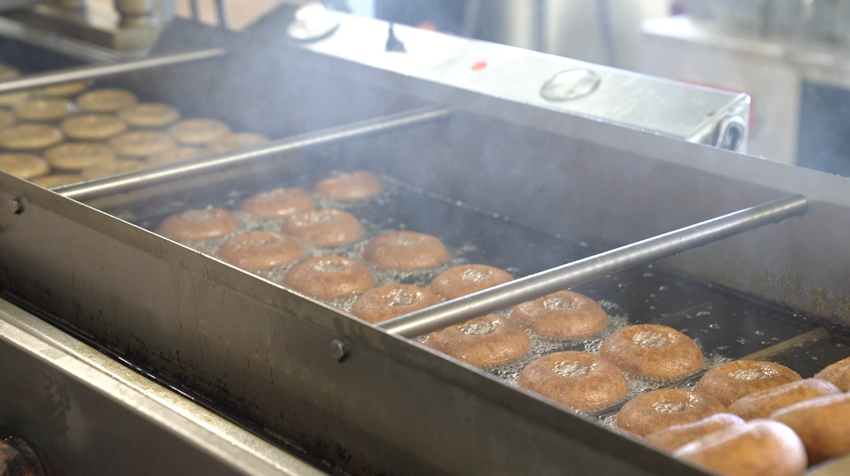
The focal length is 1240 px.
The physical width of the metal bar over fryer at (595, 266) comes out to 1.9 cm.
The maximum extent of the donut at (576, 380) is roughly 10.3 cm.
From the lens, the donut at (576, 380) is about 116.5 cm away.
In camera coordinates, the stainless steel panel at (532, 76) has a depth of 154.0 cm.
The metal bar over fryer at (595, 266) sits 108.4 cm from the camera.
